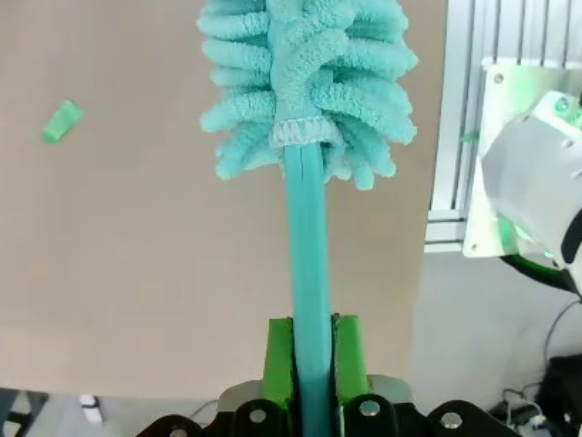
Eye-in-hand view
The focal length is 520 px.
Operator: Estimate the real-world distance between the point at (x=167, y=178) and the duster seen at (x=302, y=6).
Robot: 31.3 centimeters
